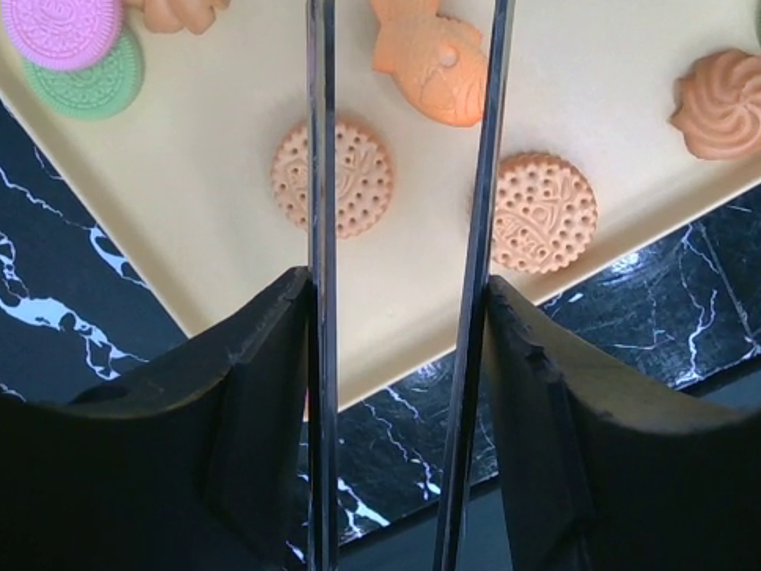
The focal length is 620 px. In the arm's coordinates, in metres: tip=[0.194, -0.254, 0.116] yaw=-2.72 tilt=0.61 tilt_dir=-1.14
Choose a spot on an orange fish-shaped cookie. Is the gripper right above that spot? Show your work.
Orange fish-shaped cookie: pixel (431, 62)
Where the gripper would land: (404, 193)
Gap right in the image ≈ 0.009 m
Gap up in the image ≈ 0.053 m
Image right, in the arm's axes = (cos(yaw), sin(yaw)) = (cos(-2.72), sin(-2.72)) = (-0.912, -0.409)
Image up, in the arm's axes = (-sin(yaw), cos(yaw)) = (0.409, -0.912)
Move = gap right · image right + gap up · image up = 0.009 · (-0.912, -0.409) + 0.053 · (0.409, -0.912) = (0.013, -0.052) m
Target = tip + move = (0.194, -0.254) + (0.013, -0.052) = (0.207, -0.306) m
Length of the move = √(0.013² + (-0.052)²) = 0.054 m
Lined up (within 0.02 m)? 0.054 ≥ 0.02, so no
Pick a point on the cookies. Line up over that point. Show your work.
Cookies: pixel (363, 181)
Where the gripper would land: (404, 193)
Gap right in the image ≈ -0.016 m
Gap up in the image ≈ 0.007 m
Image right, in the arm's axes = (cos(yaw), sin(yaw)) = (cos(-2.72), sin(-2.72)) = (-0.912, -0.409)
Image up, in the arm's axes = (-sin(yaw), cos(yaw)) = (0.409, -0.912)
Move = gap right · image right + gap up · image up = -0.016 · (-0.912, -0.409) + 0.007 · (0.409, -0.912) = (0.017, 0.000) m
Target = tip + move = (0.194, -0.254) + (0.017, 0.000) = (0.211, -0.254) m
Length of the move = √(0.017² + 0.000²) = 0.017 m
Lined up before moving (within 0.02 m)? 0.017 < 0.02, so yes
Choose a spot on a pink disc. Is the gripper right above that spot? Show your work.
Pink disc: pixel (60, 3)
Where the gripper would land: (404, 193)
Gap right in the image ≈ -0.123 m
Gap up in the image ≈ 0.071 m
Image right, in the arm's axes = (cos(yaw), sin(yaw)) = (cos(-2.72), sin(-2.72)) = (-0.912, -0.409)
Image up, in the arm's axes = (-sin(yaw), cos(yaw)) = (0.409, -0.912)
Move = gap right · image right + gap up · image up = -0.123 · (-0.912, -0.409) + 0.071 · (0.409, -0.912) = (0.141, -0.014) m
Target = tip + move = (0.194, -0.254) + (0.141, -0.014) = (0.335, -0.268) m
Length of the move = √(0.141² + (-0.014)²) = 0.142 m
Lined up (within 0.02 m)? 0.142 ≥ 0.02, so no
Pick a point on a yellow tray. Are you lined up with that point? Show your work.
Yellow tray: pixel (609, 47)
Where the gripper would land: (404, 193)
Gap right in the image ≈ 0.077 m
Gap up in the image ≈ 0.059 m
Image right, in the arm's axes = (cos(yaw), sin(yaw)) = (cos(-2.72), sin(-2.72)) = (-0.912, -0.409)
Image up, in the arm's axes = (-sin(yaw), cos(yaw)) = (0.409, -0.912)
Move = gap right · image right + gap up · image up = 0.077 · (-0.912, -0.409) + 0.059 · (0.409, -0.912) = (-0.046, -0.085) m
Target = tip + move = (0.194, -0.254) + (-0.046, -0.085) = (0.148, -0.339) m
Length of the move = √((-0.046)² + (-0.085)²) = 0.097 m
Lined up (within 0.02 m)? 0.097 ≥ 0.02, so no
